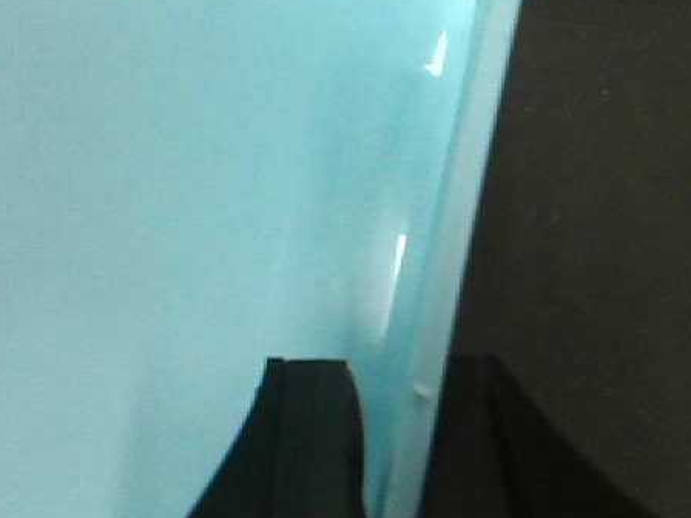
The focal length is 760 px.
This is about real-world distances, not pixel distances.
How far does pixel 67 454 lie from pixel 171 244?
0.059 m

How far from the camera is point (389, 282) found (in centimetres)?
19.5

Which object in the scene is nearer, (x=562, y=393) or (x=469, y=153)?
(x=469, y=153)

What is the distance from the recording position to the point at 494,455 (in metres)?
0.088

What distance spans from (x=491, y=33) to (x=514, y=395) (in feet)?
0.188

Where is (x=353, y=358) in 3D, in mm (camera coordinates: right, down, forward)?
(2, 25, 194)

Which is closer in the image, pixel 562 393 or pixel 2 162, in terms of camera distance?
pixel 2 162

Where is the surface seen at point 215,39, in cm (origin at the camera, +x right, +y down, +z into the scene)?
(-3.5, -5.9, 20.2)

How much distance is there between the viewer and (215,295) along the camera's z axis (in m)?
0.201

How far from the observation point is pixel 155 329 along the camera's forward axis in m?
0.200

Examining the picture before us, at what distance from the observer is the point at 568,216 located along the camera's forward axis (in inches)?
21.13

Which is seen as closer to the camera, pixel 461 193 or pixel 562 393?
pixel 461 193

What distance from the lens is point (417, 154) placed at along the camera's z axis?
199mm

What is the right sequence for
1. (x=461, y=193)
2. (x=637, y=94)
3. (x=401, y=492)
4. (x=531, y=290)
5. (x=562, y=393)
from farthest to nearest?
(x=637, y=94) → (x=531, y=290) → (x=562, y=393) → (x=461, y=193) → (x=401, y=492)

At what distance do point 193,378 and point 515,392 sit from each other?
118 millimetres

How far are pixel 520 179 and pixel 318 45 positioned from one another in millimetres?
382

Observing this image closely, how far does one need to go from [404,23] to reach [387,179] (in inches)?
1.71

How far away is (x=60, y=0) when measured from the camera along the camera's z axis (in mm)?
204

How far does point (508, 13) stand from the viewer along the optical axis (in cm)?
11.8

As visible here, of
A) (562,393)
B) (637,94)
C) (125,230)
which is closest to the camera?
(125,230)

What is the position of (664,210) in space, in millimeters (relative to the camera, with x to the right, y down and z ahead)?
(225, -34, 528)

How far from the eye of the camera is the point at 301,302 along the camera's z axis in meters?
0.198
